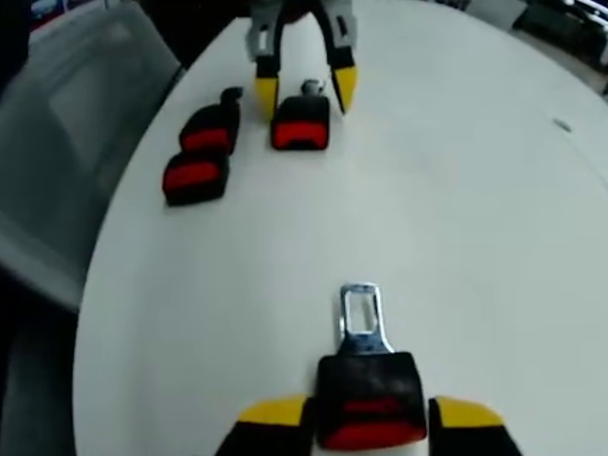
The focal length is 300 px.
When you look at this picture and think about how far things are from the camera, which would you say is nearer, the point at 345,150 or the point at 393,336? The point at 393,336 is in front.
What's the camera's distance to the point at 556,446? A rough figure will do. I'd say 3 in.
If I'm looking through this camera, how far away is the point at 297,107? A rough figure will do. Maybe 10 in.
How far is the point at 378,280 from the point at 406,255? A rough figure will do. Just about 1 in.
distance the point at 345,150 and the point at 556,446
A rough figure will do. About 11 in, straight-line.
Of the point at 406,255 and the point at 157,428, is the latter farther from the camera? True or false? false
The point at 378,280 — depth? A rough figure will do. Approximately 7 in.
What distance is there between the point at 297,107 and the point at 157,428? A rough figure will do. ~10 in
